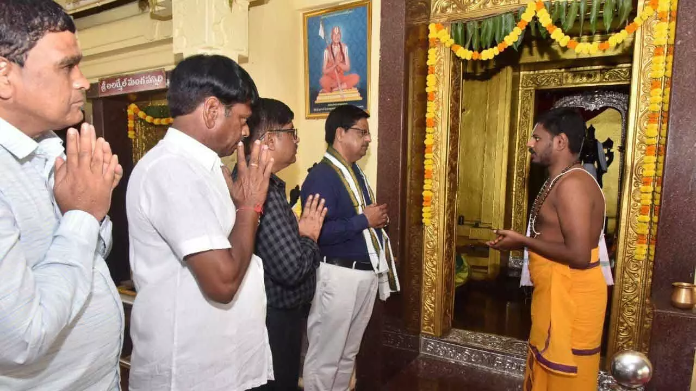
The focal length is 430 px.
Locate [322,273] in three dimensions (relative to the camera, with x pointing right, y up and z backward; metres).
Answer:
(-0.16, -0.48, -2.65)

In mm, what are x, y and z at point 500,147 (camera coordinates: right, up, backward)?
(2120, 669, -5957)

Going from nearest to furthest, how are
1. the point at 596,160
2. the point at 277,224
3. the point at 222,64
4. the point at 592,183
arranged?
the point at 222,64 → the point at 277,224 → the point at 592,183 → the point at 596,160

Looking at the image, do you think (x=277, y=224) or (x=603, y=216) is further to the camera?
(x=603, y=216)

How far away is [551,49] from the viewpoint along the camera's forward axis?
549 centimetres

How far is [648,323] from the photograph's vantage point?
9.82ft

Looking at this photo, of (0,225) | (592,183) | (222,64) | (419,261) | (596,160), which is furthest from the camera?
(596,160)

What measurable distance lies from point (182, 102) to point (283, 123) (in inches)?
31.7

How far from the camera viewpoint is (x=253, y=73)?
138 inches

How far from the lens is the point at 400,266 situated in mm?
3572

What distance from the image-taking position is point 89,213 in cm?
101

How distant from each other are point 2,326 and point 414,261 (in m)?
3.13

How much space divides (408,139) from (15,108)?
2832mm

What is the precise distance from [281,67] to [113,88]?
1822 mm

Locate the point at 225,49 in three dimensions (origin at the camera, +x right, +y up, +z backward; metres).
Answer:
(-0.92, 1.10, -3.22)

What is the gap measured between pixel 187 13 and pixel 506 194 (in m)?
4.65

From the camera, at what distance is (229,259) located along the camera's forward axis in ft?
4.11

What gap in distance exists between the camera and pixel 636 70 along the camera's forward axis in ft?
9.59

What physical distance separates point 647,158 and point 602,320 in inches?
48.1

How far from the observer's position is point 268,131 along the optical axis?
212 cm

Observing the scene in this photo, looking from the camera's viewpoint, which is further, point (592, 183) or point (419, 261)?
point (419, 261)

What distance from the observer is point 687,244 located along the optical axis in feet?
8.97
